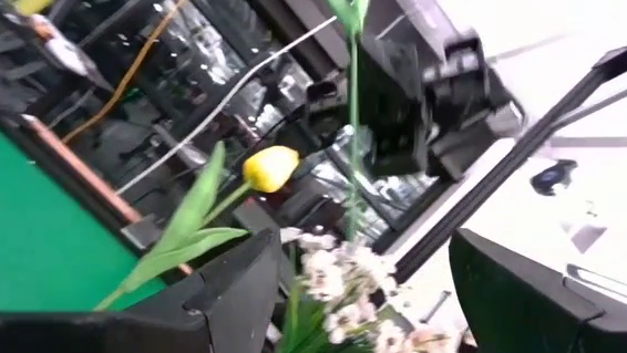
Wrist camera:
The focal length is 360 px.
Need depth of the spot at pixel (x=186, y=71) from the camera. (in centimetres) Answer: 320.0 centimetres
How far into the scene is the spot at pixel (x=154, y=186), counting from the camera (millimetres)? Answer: 970 millimetres
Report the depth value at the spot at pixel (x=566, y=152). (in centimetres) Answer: 314.5 centimetres
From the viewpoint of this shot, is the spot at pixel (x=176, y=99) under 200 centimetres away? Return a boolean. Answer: false
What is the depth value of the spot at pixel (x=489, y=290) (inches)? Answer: 3.0 inches
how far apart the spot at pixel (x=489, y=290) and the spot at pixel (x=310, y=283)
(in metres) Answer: 0.276 metres
